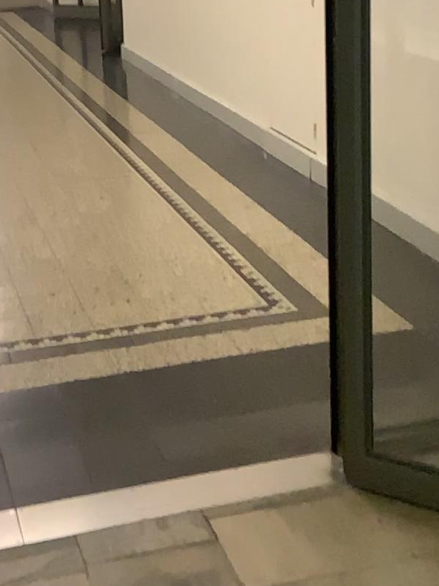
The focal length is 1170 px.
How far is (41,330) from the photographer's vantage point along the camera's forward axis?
4013 millimetres

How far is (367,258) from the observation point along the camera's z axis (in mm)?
2974

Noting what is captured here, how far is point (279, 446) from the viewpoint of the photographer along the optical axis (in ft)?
10.3

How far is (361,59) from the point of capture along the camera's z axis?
2753 millimetres

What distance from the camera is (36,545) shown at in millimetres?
2759

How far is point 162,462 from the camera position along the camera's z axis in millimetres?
3091

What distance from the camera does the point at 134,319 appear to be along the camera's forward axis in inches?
161

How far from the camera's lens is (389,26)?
14.7ft

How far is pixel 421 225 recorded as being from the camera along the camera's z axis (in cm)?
458
